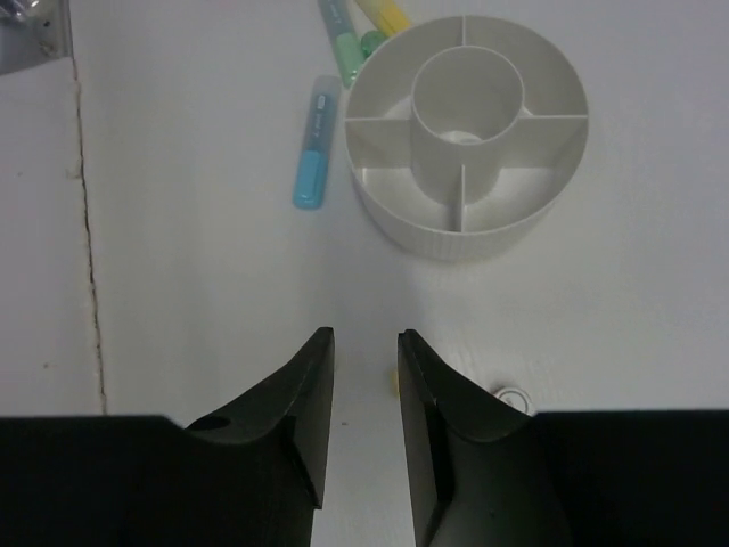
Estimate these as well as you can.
- nearer item, pixel <394, 516> vs pixel <458, 54>: pixel <458, 54>
- nearer item, pixel <400, 66> vs pixel <145, 324>: pixel <400, 66>
- viewer distance to pixel <103, 223>: 38.4 cm
- sensor-to-pixel <439, 342> distance: 33.4 cm
- pixel <109, 335> camera distance: 36.2 cm
